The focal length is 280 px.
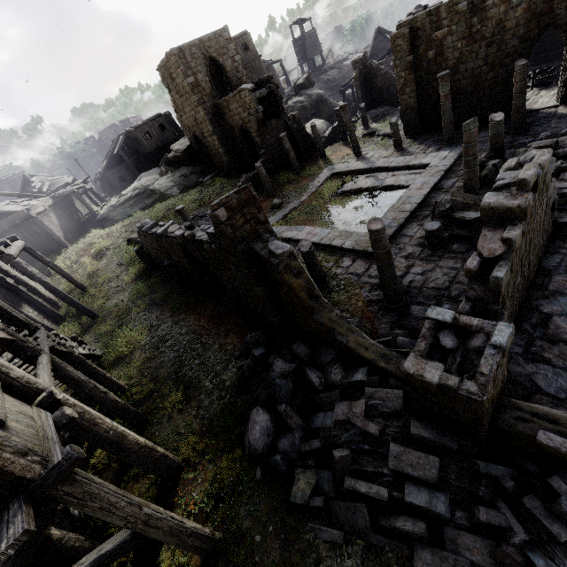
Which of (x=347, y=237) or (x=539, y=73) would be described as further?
(x=539, y=73)

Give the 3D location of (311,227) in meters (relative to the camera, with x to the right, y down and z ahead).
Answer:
(1.60, -3.23, 16.27)

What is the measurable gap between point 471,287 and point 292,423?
5.31m

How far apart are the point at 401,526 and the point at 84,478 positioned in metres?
5.54

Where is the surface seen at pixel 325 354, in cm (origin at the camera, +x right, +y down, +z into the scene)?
(123, 208, 827)

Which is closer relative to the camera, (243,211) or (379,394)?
(379,394)

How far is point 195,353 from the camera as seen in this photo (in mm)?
11570

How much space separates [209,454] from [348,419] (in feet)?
13.7

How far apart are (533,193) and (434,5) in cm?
1845

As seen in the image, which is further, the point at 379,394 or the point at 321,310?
the point at 321,310

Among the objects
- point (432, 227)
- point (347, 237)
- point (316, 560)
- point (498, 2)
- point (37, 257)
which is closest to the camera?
point (316, 560)

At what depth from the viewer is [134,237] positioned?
22.7 metres

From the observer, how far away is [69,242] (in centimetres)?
2697

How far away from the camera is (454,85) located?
1830 cm

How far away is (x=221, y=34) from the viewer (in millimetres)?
24578

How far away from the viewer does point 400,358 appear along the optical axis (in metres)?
7.40

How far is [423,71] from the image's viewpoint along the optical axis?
18797 millimetres

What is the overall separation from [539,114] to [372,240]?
16316 millimetres

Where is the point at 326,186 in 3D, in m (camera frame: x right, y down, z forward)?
(3.09, -6.97, 20.36)

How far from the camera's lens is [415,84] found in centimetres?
1938

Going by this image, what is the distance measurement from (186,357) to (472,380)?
1006 centimetres

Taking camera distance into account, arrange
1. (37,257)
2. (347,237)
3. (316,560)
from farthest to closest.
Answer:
(37,257)
(347,237)
(316,560)

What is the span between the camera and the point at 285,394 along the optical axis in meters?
8.06
